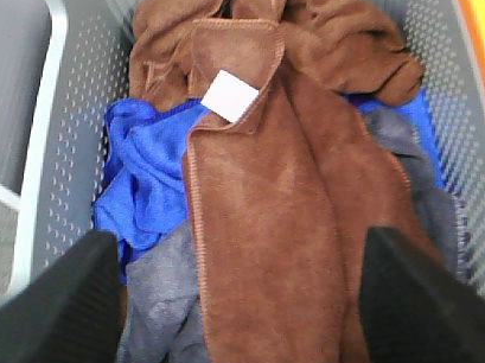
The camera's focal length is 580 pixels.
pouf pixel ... not in frame
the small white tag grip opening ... 32 mm
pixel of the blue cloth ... column 145, row 174
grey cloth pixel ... column 163, row 320
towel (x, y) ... column 275, row 240
